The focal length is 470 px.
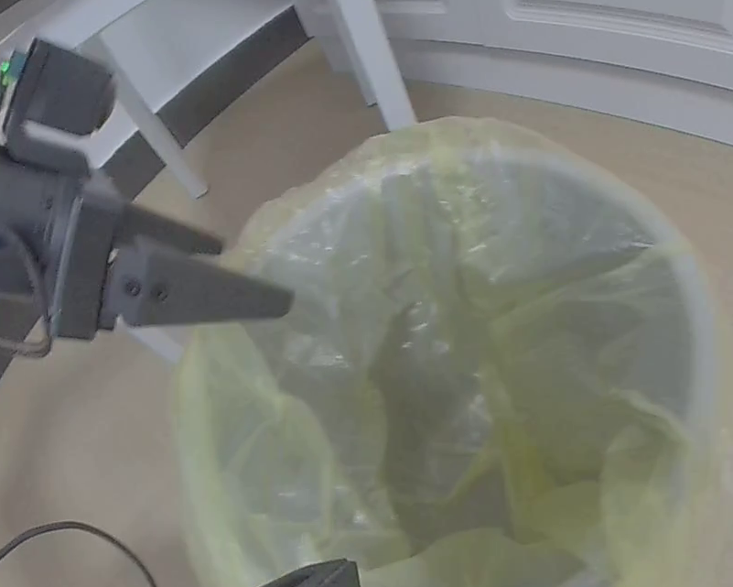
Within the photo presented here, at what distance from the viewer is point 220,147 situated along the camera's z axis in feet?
3.07

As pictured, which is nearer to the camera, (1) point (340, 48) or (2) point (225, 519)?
(2) point (225, 519)

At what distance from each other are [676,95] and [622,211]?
1.416 ft

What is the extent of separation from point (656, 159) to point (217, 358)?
525 millimetres

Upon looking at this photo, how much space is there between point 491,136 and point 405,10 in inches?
21.83

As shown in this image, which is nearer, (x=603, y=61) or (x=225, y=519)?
(x=225, y=519)

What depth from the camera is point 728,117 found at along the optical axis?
43.0 centimetres

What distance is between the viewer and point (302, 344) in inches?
10.60

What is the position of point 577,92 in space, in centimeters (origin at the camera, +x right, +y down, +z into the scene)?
(26.6, -28.1, 57.7)

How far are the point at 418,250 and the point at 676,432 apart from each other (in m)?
0.17

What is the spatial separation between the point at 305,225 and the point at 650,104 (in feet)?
1.61

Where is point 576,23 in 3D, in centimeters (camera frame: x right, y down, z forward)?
(22.5, -33.3, 49.4)

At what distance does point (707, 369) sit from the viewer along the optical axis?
0.13 meters

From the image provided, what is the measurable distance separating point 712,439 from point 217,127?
3.458 feet

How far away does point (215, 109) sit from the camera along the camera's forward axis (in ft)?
3.37

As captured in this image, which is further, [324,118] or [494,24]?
[324,118]

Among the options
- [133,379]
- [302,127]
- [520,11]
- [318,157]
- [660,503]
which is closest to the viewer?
[660,503]

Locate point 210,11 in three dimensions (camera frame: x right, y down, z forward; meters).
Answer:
(-0.351, -0.555, 0.939)

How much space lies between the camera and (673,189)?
0.46 m

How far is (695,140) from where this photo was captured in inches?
19.09

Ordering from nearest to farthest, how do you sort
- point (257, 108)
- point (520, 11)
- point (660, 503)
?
point (660, 503) < point (520, 11) < point (257, 108)

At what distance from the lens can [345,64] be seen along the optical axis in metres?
0.90

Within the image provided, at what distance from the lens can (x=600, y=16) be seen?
0.46 metres
